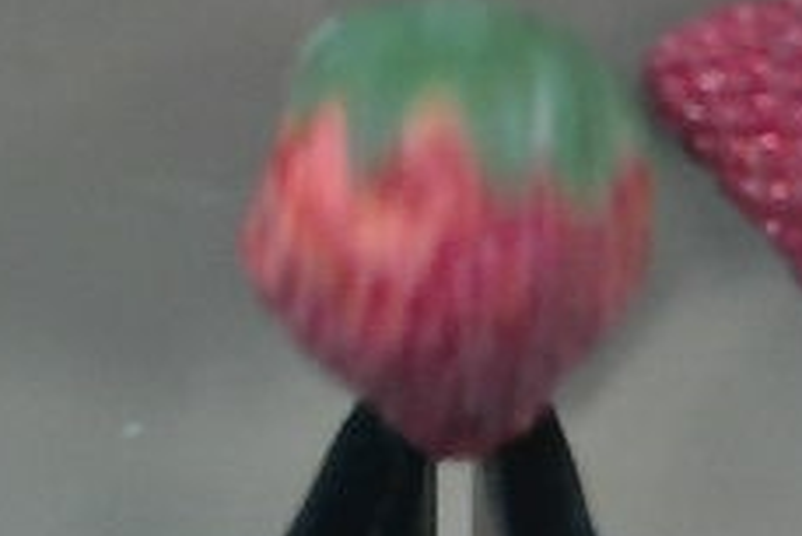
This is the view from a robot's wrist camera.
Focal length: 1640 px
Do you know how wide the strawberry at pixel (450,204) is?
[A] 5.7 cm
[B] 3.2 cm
B

